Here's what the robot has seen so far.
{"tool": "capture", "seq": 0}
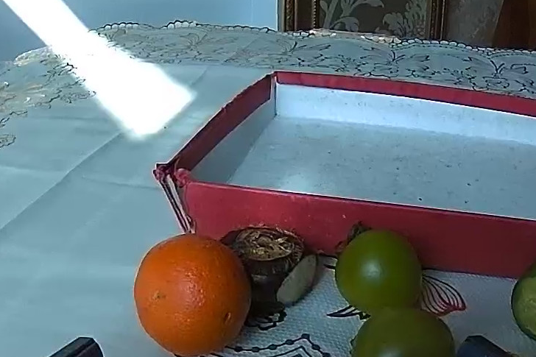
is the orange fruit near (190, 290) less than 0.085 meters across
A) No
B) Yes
B
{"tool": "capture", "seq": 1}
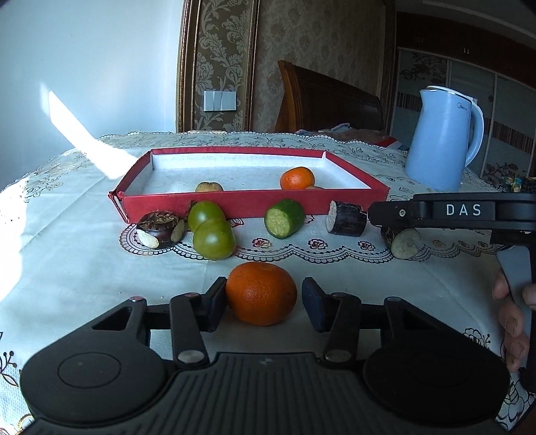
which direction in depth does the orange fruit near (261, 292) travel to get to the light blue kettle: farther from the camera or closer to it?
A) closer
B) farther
B
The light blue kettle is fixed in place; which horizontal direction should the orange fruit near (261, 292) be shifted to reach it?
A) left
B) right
B
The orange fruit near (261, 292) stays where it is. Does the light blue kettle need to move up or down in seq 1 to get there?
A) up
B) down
B
